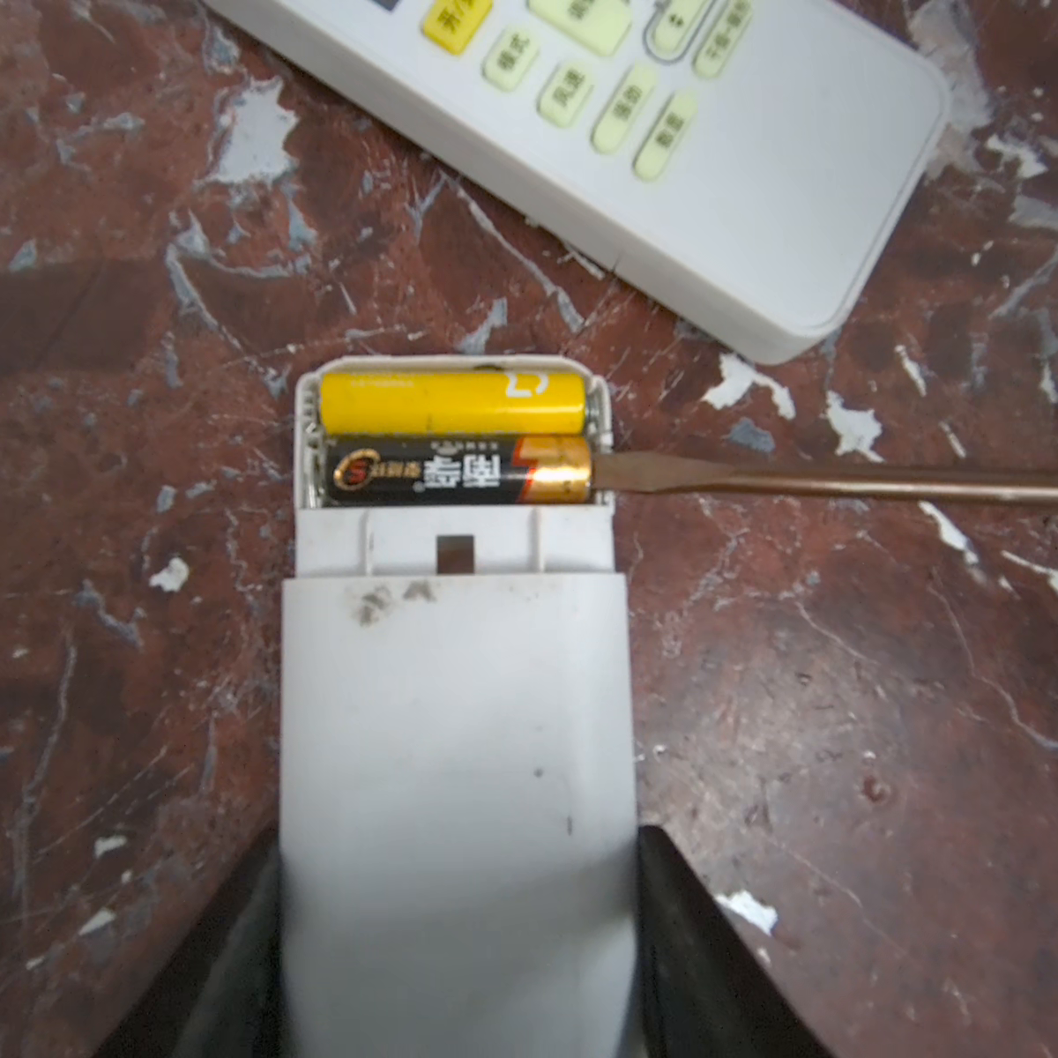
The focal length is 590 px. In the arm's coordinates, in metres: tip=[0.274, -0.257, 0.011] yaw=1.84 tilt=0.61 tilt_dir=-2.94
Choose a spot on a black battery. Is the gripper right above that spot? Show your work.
Black battery: at (450, 471)
Going straight down, the gripper lands at: (464, 870)
Error right in the picture ~ -0.002 m
Error up in the picture ~ 0.059 m
Picture right, in the arm's axes = (cos(yaw), sin(yaw)) = (cos(1.84), sin(1.84)) = (-0.266, 0.964)
Picture up, in the arm's axes = (-sin(yaw), cos(yaw)) = (-0.964, -0.266)
Move = error right * picture right + error up * picture up = -0.002 * (-0.266, 0.964) + 0.059 * (-0.964, -0.266) = (-0.056, -0.018) m
Goal = tip + move = (0.274, -0.257) + (-0.056, -0.018) = (0.218, -0.275) m
Distance to move = sqrt((-0.056)**2 + (-0.018)**2) = 0.059 m
Lined up (within 0.02 m)? 0.059 >= 0.02, so no
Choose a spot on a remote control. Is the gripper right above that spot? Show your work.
Remote control: at (454, 712)
Going straight down, the gripper lands at: (464, 870)
Error right in the picture ~ -0.002 m
Error up in the picture ~ 0.024 m
Picture right, in the arm's axes = (cos(yaw), sin(yaw)) = (cos(1.84), sin(1.84)) = (-0.266, 0.964)
Picture up, in the arm's axes = (-sin(yaw), cos(yaw)) = (-0.964, -0.266)
Move = error right * picture right + error up * picture up = -0.002 * (-0.266, 0.964) + 0.024 * (-0.964, -0.266) = (-0.023, -0.008) m
Goal = tip + move = (0.274, -0.257) + (-0.023, -0.008) = (0.251, -0.265) m
Distance to move = sqrt((-0.023)**2 + (-0.008)**2) = 0.024 m
Lined up (within 0.02 m)? 0.024 >= 0.02, so no
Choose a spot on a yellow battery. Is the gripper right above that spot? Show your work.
Yellow battery: at (450, 398)
Going straight down, the gripper lands at: (464, 870)
Error right in the picture ~ -0.002 m
Error up in the picture ~ 0.070 m
Picture right, in the arm's axes = (cos(yaw), sin(yaw)) = (cos(1.84), sin(1.84)) = (-0.266, 0.964)
Picture up, in the arm's axes = (-sin(yaw), cos(yaw)) = (-0.964, -0.266)
Move = error right * picture right + error up * picture up = -0.002 * (-0.266, 0.964) + 0.070 * (-0.964, -0.266) = (-0.067, -0.021) m
Goal = tip + move = (0.274, -0.257) + (-0.067, -0.021) = (0.207, -0.278) m
Distance to move = sqrt((-0.067)**2 + (-0.021)**2) = 0.070 m
Lined up (within 0.02 m)? 0.070 >= 0.02, so no
